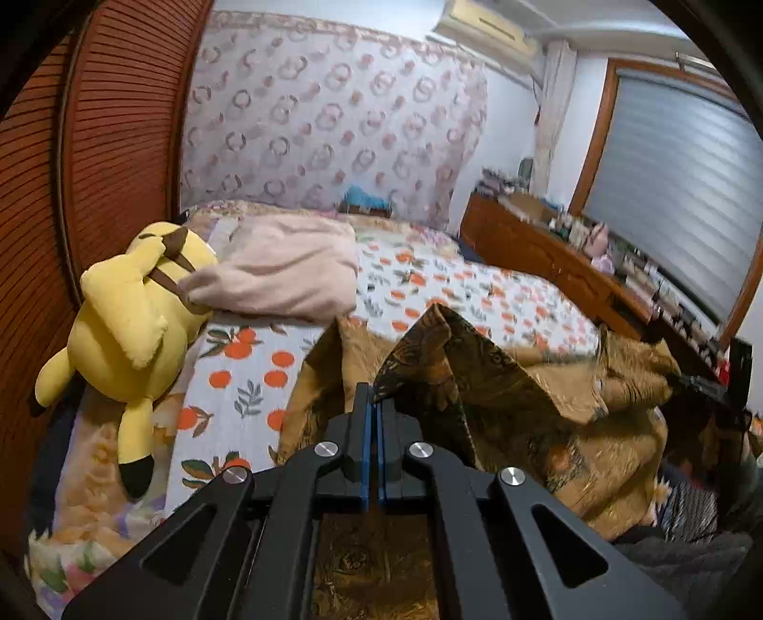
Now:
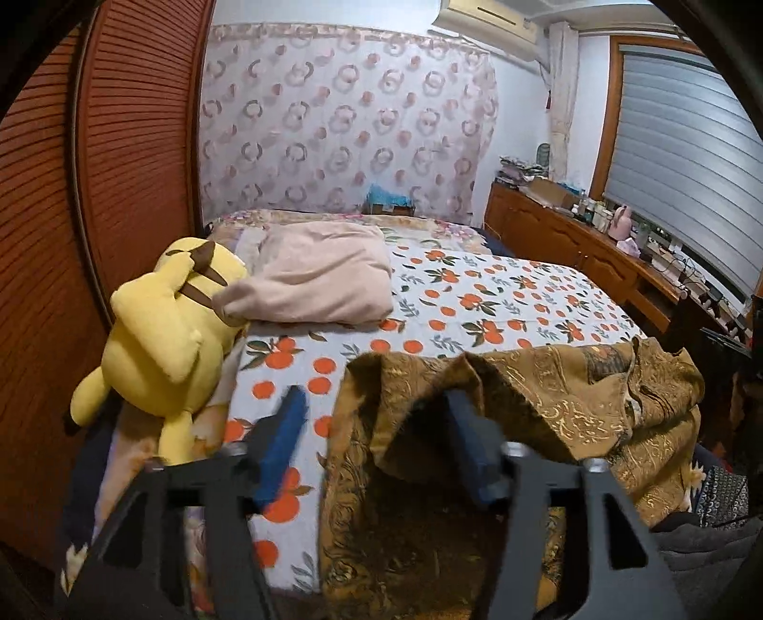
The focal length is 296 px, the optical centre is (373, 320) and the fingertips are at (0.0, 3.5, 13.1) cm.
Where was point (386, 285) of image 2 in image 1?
[352, 283]
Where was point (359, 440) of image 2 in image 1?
[311, 435]
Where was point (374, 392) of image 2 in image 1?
[332, 381]
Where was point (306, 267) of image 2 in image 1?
[273, 259]
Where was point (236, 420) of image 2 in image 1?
[191, 408]
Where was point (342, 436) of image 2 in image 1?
[295, 431]
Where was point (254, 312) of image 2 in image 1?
[217, 300]
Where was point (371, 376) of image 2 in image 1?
[331, 361]
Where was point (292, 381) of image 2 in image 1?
[249, 372]
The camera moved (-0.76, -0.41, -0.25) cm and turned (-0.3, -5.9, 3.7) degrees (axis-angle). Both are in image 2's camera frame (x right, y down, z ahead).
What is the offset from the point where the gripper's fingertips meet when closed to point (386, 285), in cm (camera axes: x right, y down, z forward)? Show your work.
In image 1: (352, 283)
Lens distortion: small
Corrected for the turn = (352, 283) rotated by (0.3, 5.9, -3.7) degrees = (380, 282)
Shift in x = 380 - 386 = -6 px, too small to triangulate
Estimated depth: about 33.3 cm
Right of the camera = (x - centre x) * depth / focal length = (386 - 373) * 33.3 / 296 = 1.5 cm
Down from the camera = (y - centre y) * depth / focal length = (285 - 320) * 33.3 / 296 = -3.9 cm
From the fingertips = (right, down, depth) - fingertips = (1.5, -3.9, 33.3) - (0.0, 3.5, 13.1) = (1.5, -7.4, 20.2) cm
Between the fingers? no
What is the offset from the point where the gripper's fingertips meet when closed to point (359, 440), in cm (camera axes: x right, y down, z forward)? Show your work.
In image 1: (311, 435)
Lens distortion: small
Corrected for the turn = (311, 435) rotated by (0.3, 5.9, -3.7) degrees = (350, 434)
Shift in x = 350 - 359 = -9 px, too small to triangulate
Estimated depth: about 19.9 cm
Right of the camera: about -1.0 cm
Down from the camera: about 8.6 cm
From the fingertips = (right, down, depth) - fingertips = (-1.0, 8.6, 19.9) - (0.0, 3.5, 13.1) = (-1.0, 5.1, 6.8) cm
Between the fingers? no
